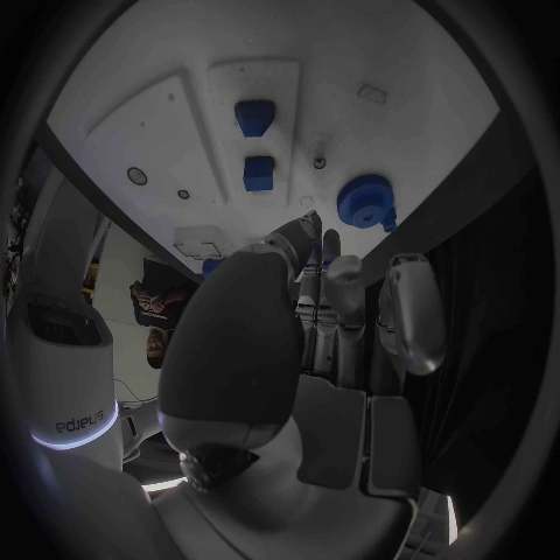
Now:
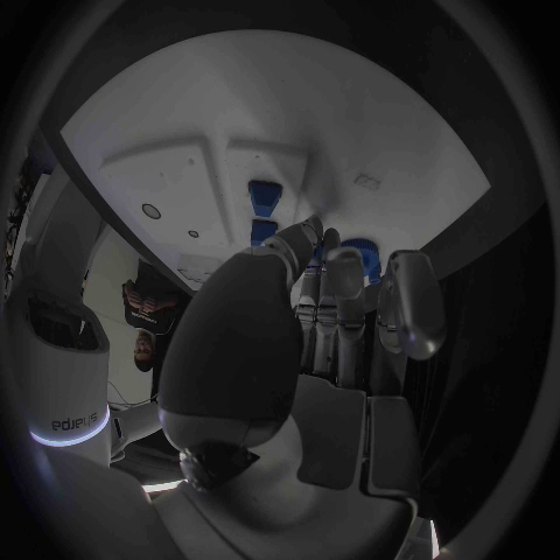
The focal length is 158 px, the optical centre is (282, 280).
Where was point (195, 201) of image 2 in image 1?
[179, 147]
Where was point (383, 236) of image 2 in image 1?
[396, 169]
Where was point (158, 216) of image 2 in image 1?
[144, 180]
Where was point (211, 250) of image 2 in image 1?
[206, 215]
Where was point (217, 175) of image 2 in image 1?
[201, 111]
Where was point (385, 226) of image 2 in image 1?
[398, 156]
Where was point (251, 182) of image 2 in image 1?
[238, 105]
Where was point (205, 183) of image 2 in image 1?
[188, 120]
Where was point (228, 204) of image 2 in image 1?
[216, 147]
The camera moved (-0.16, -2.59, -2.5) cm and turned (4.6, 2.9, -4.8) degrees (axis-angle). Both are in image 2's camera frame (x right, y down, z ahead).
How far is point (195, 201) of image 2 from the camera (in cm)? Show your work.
In image 1: (179, 147)
Lens distortion: too large to triangulate
Depth by eye: about 11.5 cm
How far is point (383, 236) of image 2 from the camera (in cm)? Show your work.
In image 1: (396, 169)
Lens distortion: too large to triangulate
Depth by eye: about 14.3 cm
